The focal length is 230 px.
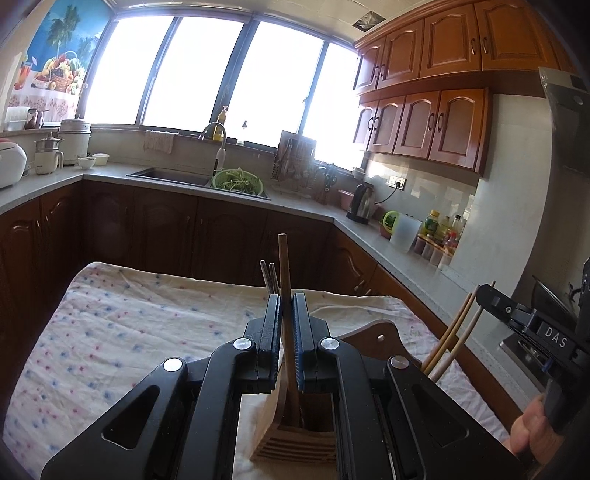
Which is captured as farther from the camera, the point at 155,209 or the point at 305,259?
the point at 305,259

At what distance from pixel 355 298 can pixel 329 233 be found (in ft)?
2.42

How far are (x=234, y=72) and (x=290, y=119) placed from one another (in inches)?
23.86

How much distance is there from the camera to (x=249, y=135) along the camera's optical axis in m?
1.59

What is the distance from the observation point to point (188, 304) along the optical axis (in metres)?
0.37

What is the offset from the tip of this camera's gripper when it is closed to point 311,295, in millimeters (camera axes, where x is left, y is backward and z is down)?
(-58, -342, 78)

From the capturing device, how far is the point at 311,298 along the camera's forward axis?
46.8 centimetres

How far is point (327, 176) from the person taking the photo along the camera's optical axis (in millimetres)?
1500

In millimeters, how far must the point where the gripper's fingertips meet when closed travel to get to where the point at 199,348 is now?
237

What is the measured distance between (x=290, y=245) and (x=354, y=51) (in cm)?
183.4

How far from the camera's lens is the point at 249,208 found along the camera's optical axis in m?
1.10

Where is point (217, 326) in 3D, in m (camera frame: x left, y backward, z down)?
(0.108, -0.344, 0.138)

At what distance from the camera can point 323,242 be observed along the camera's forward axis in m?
1.25

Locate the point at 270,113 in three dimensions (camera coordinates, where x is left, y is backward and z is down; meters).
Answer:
(0.104, -1.580, -1.002)

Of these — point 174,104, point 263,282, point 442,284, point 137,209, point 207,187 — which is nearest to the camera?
point 442,284

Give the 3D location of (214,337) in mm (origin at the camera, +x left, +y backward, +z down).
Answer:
(108, -321, 148)

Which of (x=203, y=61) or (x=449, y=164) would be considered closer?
(x=449, y=164)

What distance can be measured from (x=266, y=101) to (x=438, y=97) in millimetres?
1249

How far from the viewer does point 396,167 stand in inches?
58.94

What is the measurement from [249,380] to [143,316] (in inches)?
13.15

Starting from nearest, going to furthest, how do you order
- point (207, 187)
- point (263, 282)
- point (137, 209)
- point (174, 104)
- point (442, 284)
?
point (442, 284), point (137, 209), point (207, 187), point (263, 282), point (174, 104)

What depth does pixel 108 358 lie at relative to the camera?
0.680 feet

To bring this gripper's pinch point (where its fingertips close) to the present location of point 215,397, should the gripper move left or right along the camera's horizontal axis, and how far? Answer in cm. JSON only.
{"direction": "left", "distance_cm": 1.8}

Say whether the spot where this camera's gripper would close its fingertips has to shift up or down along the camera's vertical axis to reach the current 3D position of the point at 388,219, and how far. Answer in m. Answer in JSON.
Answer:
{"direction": "up", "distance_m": 0.143}

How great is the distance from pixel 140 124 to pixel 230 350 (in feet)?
6.47

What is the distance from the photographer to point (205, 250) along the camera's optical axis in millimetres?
1137
